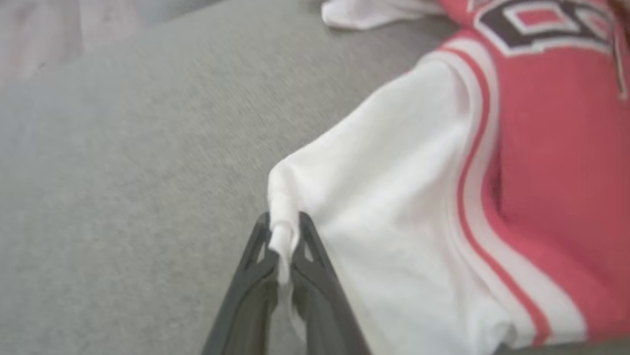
Query: Of the white cloth at 385,219 and the spot at pixel 240,71, is the latter farther from the camera? Answer in JSON.
Result: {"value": true}
Query: If I drew a straight line from the spot at pixel 161,49 to the white cloth at 385,219, how long would it be in cm? Answer in JSON.
Result: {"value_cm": 21.7}
Query: Give the depth of the spot at pixel 220,267 relative to the camera. Give it in cm. Answer in JSON.
Result: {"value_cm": 11.9}
Query: Work out whether the spot at pixel 561,353 or the spot at pixel 73,4 is the more distant one. Answer in JSON.
Result: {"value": "spot at pixel 73,4"}
